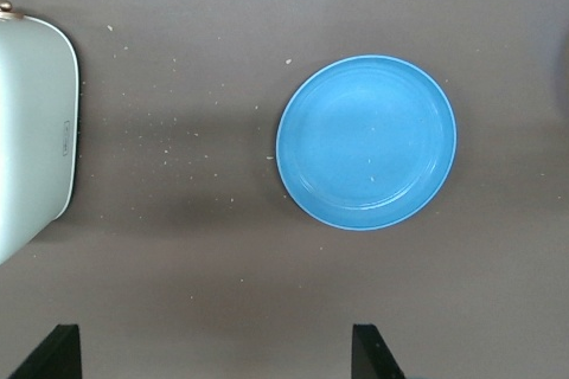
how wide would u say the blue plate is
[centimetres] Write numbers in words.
twenty centimetres
